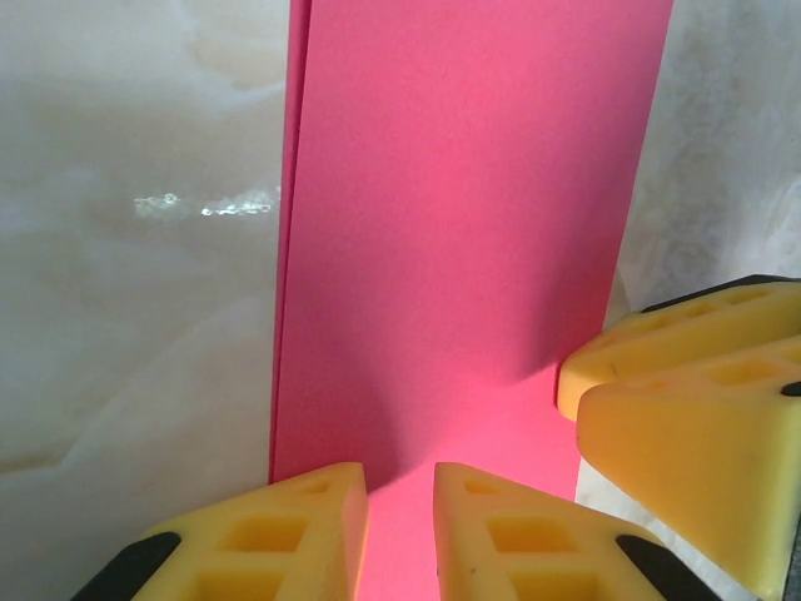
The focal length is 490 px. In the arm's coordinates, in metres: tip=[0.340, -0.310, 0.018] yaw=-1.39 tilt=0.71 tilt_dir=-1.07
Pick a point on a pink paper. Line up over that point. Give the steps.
Pink paper: at (468, 143)
Going straight down, the gripper lands at: (385, 476)
Gap right in the image ≈ 0.020 m
Gap up in the image ≈ 0.063 m
Image right, in the arm's axes = (cos(yaw), sin(yaw)) = (cos(-1.39), sin(-1.39)) = (0.180, -0.984)
Image up, in the arm's axes = (-sin(yaw), cos(yaw)) = (0.984, 0.180)
Move = gap right * image right + gap up * image up = 0.020 * (0.180, -0.984) + 0.063 * (0.984, 0.180) = (0.066, -0.008) m
Goal = tip + move = (0.340, -0.310) + (0.066, -0.008) = (0.406, -0.318) m
Length of the move = sqrt(0.066^2 + (-0.008)^2) = 0.066 m
Lined up before moving (within 0.02 m)? 0.066 >= 0.02, so no
